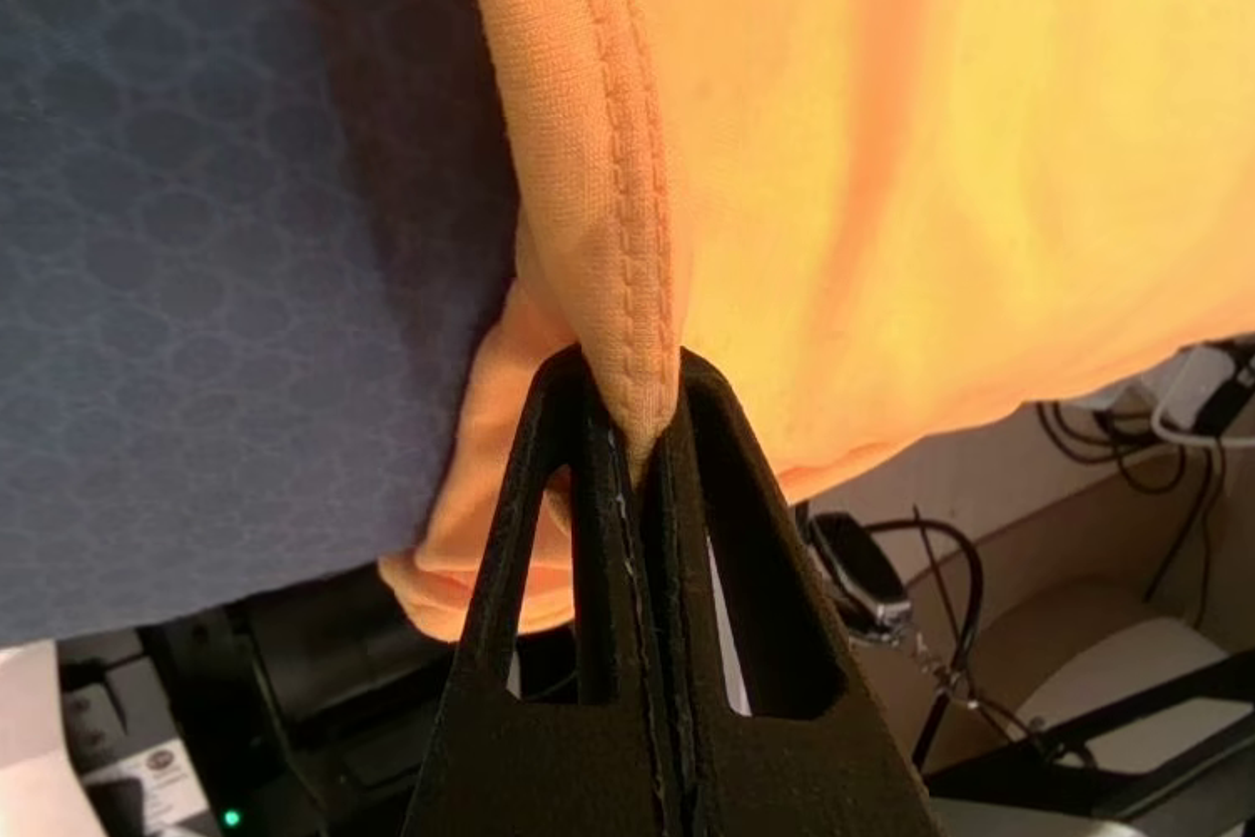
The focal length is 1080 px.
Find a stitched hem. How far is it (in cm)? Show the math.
Pixel: (612, 129)
Edge pixels: (510, 142), (661, 114)
Span in the image = sqrt((661 - 510)^2 + (142 - 114)^2) = 154 px
True span ≈ 1.4 cm
Distance = focal length * true span / span in the image = 1080 * 1.4 / 154 = 9.8 cm
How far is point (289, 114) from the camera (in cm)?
10.5
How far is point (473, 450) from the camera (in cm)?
14.8
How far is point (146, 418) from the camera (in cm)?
12.3
